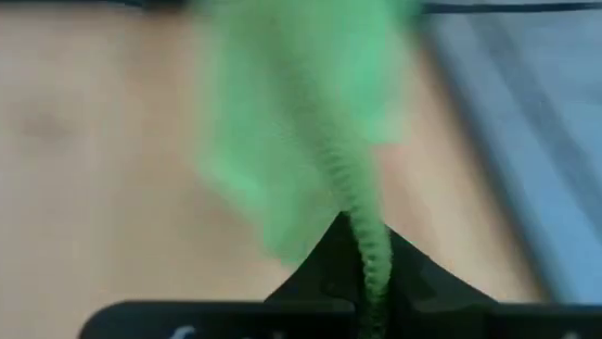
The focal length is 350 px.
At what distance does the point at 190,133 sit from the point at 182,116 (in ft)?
0.079

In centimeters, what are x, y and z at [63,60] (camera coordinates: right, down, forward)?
(-28.1, -12.9, 43.1)

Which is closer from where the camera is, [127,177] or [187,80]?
[127,177]

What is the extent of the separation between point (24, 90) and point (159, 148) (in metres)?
0.163

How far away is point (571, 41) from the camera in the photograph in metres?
2.041

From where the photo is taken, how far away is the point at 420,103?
492 mm

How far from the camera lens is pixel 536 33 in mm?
2014

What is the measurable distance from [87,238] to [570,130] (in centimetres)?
207.1

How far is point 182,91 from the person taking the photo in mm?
437

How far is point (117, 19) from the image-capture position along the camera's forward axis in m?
0.472

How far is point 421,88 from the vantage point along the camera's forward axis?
1.658 ft

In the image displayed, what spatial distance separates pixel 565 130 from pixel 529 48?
545 millimetres

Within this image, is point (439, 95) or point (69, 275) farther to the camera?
point (439, 95)

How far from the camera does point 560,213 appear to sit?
1467 millimetres

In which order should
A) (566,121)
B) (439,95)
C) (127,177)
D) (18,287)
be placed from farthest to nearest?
(566,121)
(439,95)
(127,177)
(18,287)

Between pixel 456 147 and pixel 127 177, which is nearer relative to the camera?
pixel 127 177

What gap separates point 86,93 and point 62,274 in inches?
8.01

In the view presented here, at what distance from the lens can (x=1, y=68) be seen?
412 millimetres

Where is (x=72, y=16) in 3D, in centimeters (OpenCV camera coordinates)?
(-28.9, -19.3, 46.2)

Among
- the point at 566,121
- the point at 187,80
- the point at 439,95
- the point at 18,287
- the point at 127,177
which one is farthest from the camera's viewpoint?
the point at 566,121

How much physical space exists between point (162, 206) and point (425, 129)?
33.9 cm

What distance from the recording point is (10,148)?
373 mm

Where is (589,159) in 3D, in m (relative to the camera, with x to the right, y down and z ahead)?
(1.388, -0.050, 1.640)
